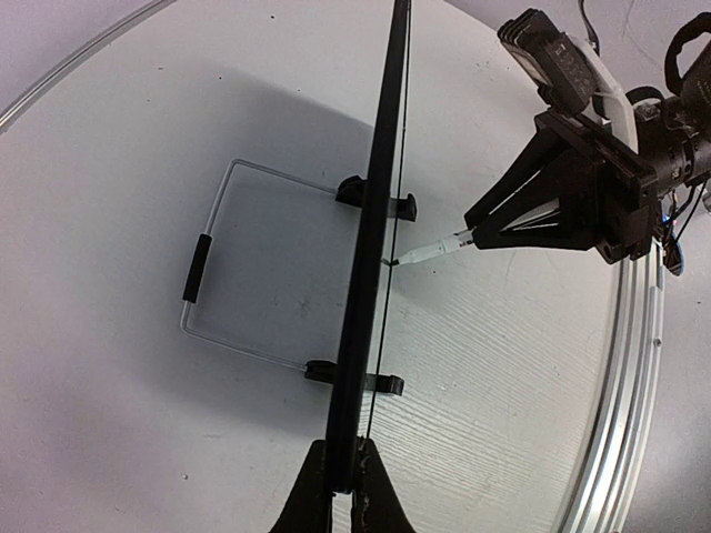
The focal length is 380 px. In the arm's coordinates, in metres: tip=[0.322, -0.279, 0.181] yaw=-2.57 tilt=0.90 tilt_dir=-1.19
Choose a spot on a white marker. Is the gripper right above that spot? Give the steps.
White marker: pixel (448, 244)
Spot straight below the gripper: (288, 432)
Offset right in the image ≈ 0.081 m
Offset up in the image ≈ 0.110 m
Image right, in the arm's axes = (cos(yaw), sin(yaw)) = (cos(-2.57), sin(-2.57)) = (-0.841, -0.541)
Image up, in the arm's axes = (-sin(yaw), cos(yaw)) = (0.541, -0.841)
Move = offset right · image right + offset up · image up = 0.081 · (-0.841, -0.541) + 0.110 · (0.541, -0.841) = (-0.009, -0.136) m
Goal = tip + move = (0.322, -0.279) + (-0.009, -0.136) = (0.313, -0.415) m
Distance to move = √((-0.009)² + (-0.136)²) = 0.136 m
Lined up (within 0.02 m)? 0.136 ≥ 0.02, so no
